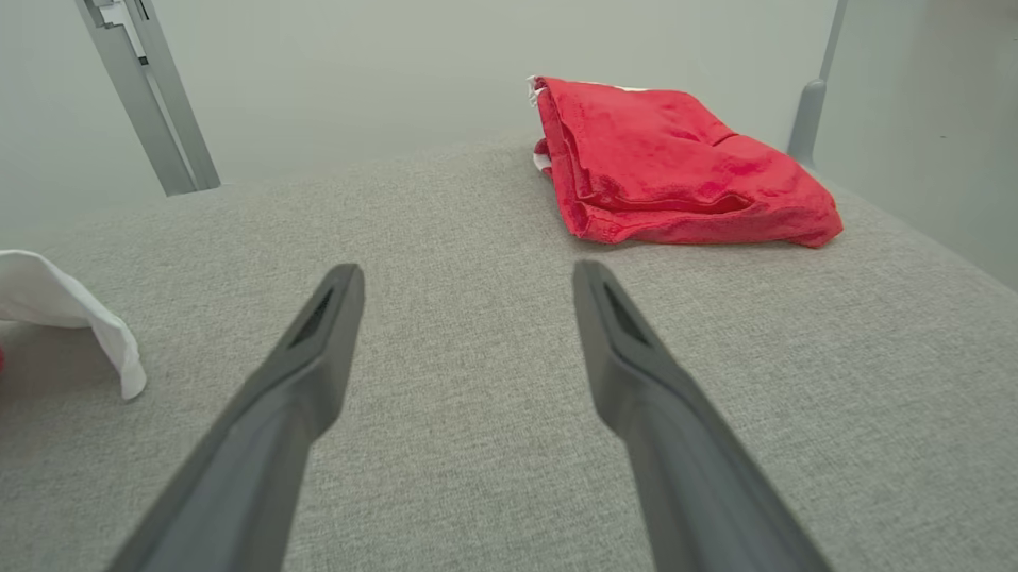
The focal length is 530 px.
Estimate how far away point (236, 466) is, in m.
0.064
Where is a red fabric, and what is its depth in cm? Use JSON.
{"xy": [664, 181], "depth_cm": 30.2}
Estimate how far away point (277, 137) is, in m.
0.722
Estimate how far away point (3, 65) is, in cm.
61.3
